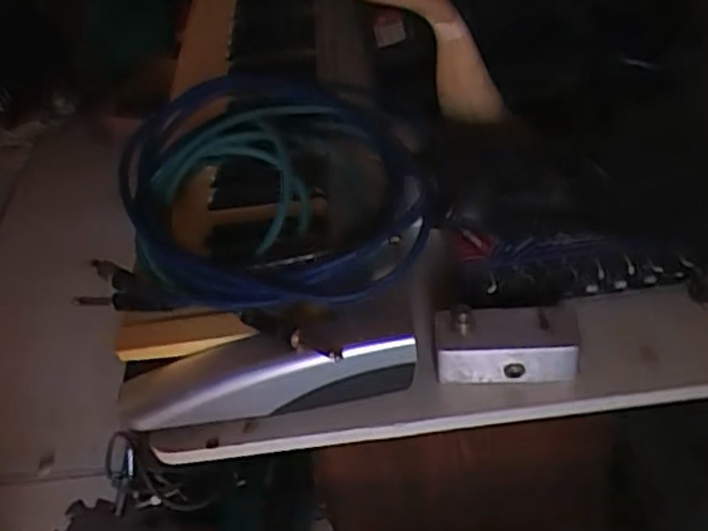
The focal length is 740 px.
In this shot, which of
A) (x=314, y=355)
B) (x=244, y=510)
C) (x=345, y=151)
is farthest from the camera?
(x=244, y=510)

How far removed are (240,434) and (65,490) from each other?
83.6 cm

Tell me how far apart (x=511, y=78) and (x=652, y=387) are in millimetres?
255

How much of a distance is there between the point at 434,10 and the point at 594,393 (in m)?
0.284

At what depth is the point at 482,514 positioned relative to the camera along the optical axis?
69.6cm

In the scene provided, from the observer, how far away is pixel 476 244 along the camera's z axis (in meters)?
0.507

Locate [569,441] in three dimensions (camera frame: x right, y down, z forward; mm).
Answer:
(186, 151, 639)

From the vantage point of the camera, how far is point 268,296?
453mm

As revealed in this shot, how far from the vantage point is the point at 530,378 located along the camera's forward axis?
472 millimetres

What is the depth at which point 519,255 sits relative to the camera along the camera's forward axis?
497 millimetres

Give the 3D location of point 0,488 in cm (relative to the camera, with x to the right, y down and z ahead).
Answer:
(-56.9, 36.0, 120.5)

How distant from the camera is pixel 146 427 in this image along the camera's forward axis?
0.468m

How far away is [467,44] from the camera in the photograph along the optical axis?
514 millimetres

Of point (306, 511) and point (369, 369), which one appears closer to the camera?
point (369, 369)

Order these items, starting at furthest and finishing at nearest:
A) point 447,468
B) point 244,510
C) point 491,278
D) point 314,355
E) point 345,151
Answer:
point 244,510 → point 447,468 → point 345,151 → point 491,278 → point 314,355

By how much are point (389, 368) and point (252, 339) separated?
0.277ft

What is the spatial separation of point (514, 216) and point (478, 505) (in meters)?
0.318

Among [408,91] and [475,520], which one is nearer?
[408,91]

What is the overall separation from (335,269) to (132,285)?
148mm

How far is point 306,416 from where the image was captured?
1.530 ft

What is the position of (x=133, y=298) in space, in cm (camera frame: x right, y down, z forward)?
(-14.4, 2.1, 48.6)

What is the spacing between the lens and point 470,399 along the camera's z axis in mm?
490

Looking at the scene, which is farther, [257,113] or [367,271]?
[257,113]
